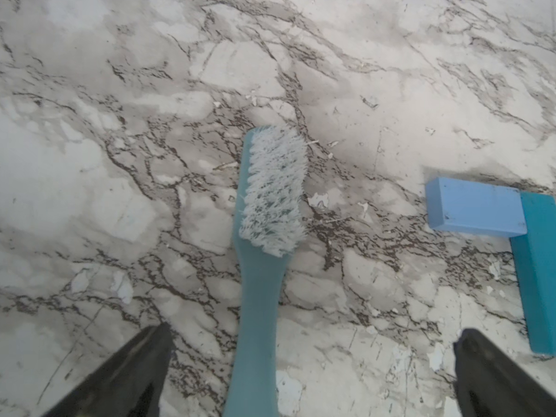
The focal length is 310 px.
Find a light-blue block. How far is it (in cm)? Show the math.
Pixel: (474, 208)
Opposite edges: (427, 202), (523, 212)
Apparent size = sqrt((523 - 427)^2 + (212 - 202)^2) = 97 px
True size ≈ 6.4 cm
Distance from the camera = focal length * true size / apparent size = 310 * 6.4 / 97 = 20.5 cm
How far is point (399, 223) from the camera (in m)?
0.193
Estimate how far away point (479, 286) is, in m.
0.192
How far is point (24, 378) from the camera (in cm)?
12.7
